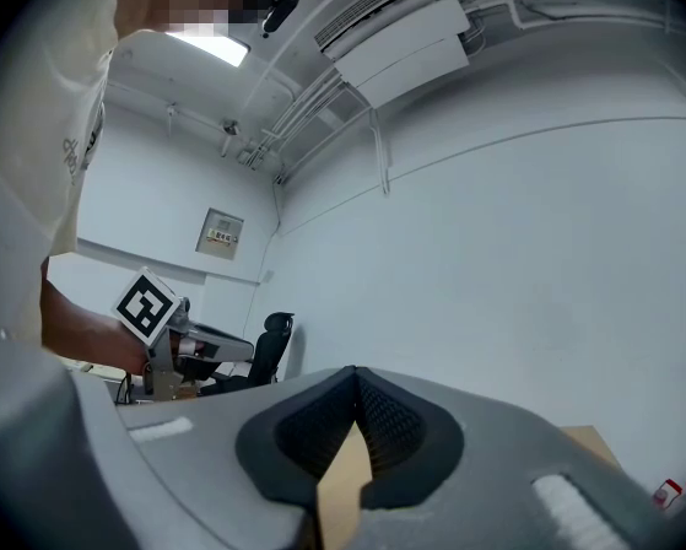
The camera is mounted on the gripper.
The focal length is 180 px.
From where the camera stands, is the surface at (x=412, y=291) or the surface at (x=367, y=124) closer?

the surface at (x=412, y=291)

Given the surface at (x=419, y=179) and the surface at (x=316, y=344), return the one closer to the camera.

the surface at (x=419, y=179)

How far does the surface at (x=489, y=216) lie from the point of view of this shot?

about 0.70m

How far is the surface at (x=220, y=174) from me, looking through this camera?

about 1.97m

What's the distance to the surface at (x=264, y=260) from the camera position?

about 2.30m

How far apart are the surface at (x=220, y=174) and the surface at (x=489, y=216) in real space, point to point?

about 2.74m

